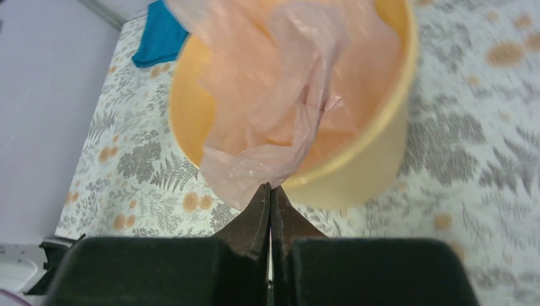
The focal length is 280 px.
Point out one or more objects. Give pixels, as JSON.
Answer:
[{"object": "trash bin", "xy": [376, 159]}]

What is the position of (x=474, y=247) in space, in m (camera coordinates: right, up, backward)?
(0.245, -0.110, -0.331)

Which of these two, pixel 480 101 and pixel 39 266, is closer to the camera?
pixel 480 101

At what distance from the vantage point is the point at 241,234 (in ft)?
0.269

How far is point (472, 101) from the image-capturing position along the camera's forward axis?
1.248 ft

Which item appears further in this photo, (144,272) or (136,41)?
(136,41)

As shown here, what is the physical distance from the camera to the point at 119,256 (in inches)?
1.30

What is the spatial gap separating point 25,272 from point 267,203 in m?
0.544

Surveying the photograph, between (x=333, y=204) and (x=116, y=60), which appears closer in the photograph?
(x=333, y=204)

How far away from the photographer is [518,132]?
1.134 ft

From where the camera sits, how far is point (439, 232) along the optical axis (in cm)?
35.2

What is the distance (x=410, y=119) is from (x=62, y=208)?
0.925 m

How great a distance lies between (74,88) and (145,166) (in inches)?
16.62

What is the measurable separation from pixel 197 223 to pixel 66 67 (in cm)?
67.5

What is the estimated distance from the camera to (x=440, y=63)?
41.5 centimetres

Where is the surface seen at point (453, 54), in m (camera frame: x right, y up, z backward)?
(0.272, 0.153, -0.411)

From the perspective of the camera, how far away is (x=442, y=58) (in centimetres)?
41.5

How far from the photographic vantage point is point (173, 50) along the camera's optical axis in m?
0.720
